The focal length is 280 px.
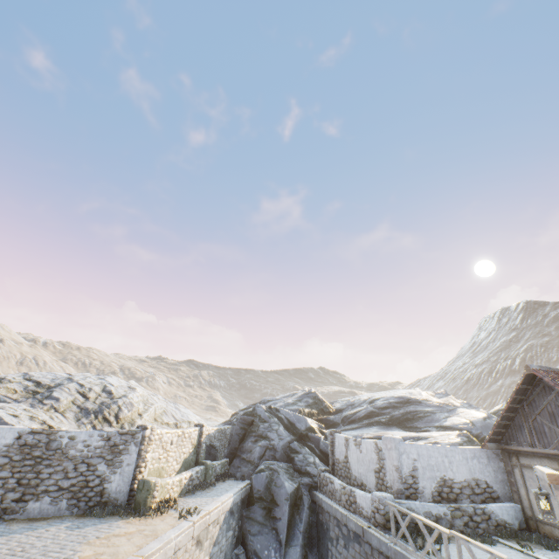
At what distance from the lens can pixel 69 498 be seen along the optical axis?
11203mm

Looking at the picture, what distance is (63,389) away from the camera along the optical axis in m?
19.5

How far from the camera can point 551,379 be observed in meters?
10.4

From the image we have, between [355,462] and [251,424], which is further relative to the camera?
[251,424]

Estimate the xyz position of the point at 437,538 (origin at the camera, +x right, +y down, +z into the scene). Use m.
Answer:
(5.66, 9.30, 10.04)

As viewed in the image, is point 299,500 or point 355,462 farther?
point 299,500

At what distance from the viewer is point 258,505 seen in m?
15.9

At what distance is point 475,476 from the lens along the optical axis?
12141 millimetres

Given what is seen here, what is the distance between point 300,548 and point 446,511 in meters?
7.68

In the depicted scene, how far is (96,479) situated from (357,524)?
11097 mm

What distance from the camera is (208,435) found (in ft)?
63.8

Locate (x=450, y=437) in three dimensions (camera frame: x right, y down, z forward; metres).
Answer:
(10.05, 9.28, 16.45)

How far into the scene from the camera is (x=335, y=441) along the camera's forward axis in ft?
56.4

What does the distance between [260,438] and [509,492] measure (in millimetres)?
13716

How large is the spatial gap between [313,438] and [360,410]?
914cm

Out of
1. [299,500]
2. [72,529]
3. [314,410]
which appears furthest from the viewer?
[314,410]

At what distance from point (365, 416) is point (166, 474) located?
18.1 meters

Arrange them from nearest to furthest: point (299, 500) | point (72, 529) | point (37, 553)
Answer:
point (37, 553), point (72, 529), point (299, 500)

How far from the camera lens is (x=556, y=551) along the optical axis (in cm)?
974

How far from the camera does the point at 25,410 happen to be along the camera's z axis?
583 inches

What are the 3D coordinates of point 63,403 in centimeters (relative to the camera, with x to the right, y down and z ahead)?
(-1391, 801, 1798)

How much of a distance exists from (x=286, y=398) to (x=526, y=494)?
20989 millimetres

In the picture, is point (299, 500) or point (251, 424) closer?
point (299, 500)
